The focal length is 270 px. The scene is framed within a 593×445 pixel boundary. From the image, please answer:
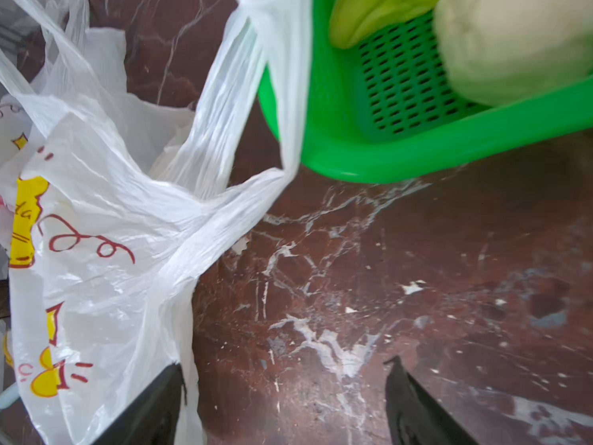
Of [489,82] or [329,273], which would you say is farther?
[329,273]

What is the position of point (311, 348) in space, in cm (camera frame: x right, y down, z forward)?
(1.2, 10.1, 23.2)

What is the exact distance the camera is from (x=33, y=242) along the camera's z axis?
0.164 meters

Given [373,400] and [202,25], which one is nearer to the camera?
[373,400]

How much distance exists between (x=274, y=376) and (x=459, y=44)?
0.867ft

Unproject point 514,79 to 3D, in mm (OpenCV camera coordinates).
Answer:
(107, -66, 139)

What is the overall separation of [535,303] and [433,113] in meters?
0.132

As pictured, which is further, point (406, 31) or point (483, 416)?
point (406, 31)

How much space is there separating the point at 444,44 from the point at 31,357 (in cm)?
31.6

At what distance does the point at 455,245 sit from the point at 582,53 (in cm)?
10.9

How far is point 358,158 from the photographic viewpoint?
0.417 feet

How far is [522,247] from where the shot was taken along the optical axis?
17.9cm

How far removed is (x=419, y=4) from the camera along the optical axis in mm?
176

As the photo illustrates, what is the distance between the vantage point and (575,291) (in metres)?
0.169

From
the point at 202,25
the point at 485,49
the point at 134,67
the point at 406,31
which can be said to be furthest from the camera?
the point at 134,67

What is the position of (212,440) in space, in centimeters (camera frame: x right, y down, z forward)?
(-8.7, 20.9, 26.9)

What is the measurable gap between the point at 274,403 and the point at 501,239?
0.219 meters

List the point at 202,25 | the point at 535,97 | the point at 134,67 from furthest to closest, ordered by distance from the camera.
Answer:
the point at 134,67 → the point at 202,25 → the point at 535,97

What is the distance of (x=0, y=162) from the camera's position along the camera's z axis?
0.338m

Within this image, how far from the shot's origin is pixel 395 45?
0.210 metres

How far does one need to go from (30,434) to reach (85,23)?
627 mm

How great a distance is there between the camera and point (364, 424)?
0.696 feet

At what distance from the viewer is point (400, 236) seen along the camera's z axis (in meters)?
0.208
